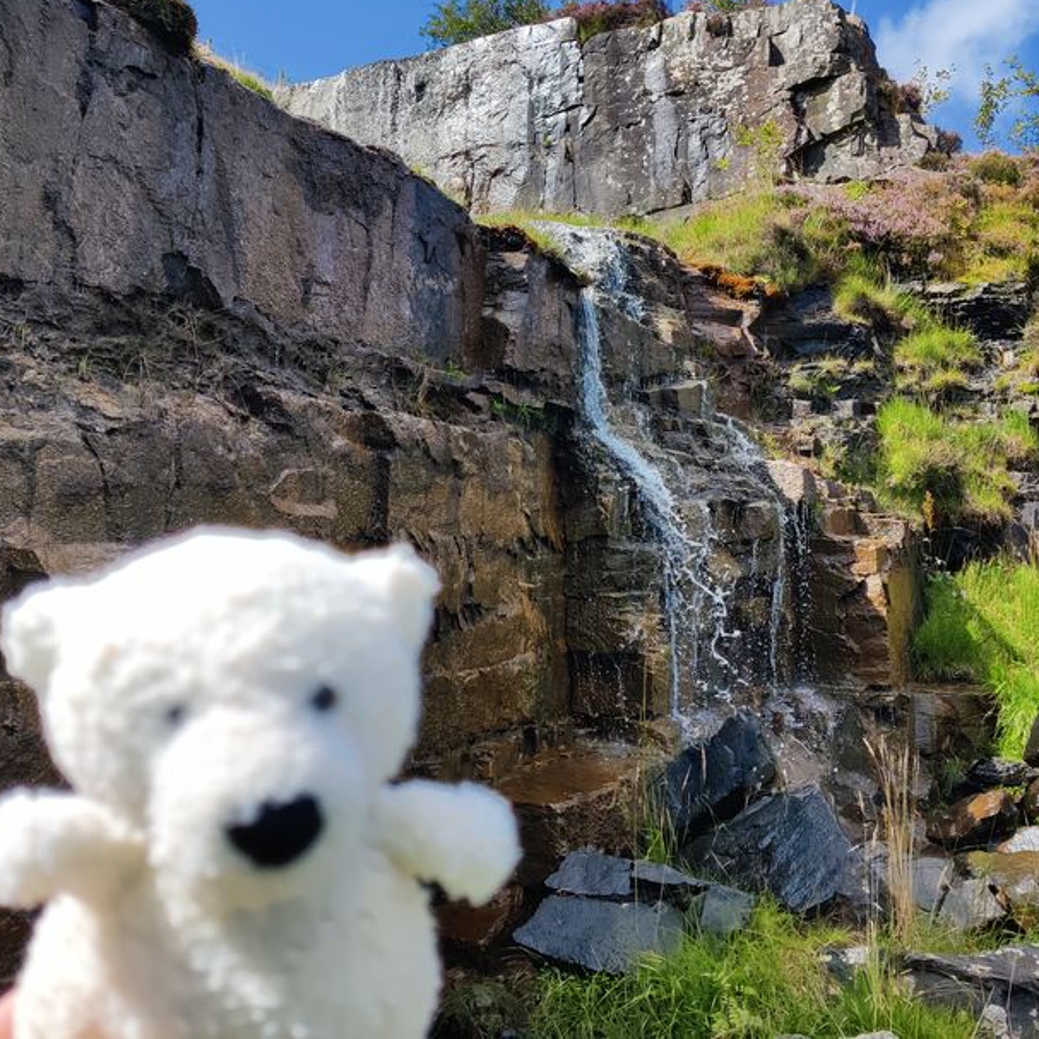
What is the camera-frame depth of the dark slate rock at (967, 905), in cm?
362.7
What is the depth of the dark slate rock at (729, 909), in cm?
333.6
